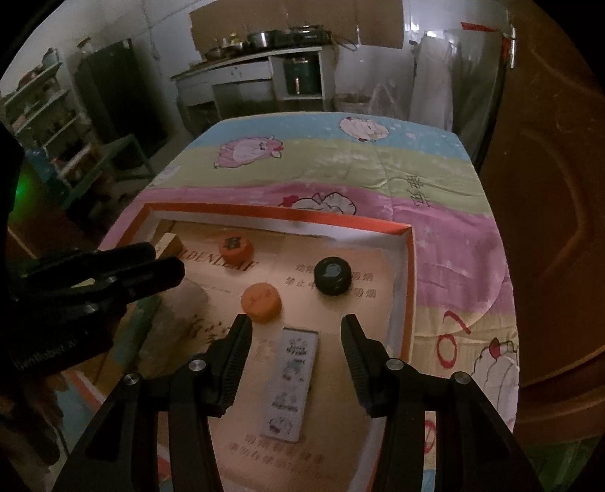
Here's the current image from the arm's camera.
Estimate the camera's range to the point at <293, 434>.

Along the camera's viewing axis, the point at <293, 434> is 116 mm out.

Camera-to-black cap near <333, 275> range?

From the lens, the black cap near <333, 275> is about 176 mm away.

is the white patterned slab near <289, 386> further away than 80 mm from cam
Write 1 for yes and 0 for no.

1

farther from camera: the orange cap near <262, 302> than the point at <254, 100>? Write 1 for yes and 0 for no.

0

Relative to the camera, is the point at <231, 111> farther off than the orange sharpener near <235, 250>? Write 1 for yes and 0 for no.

1

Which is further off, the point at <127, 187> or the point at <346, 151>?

Of the point at <127, 187> and the point at <346, 151>, the one with the larger depth is the point at <127, 187>.

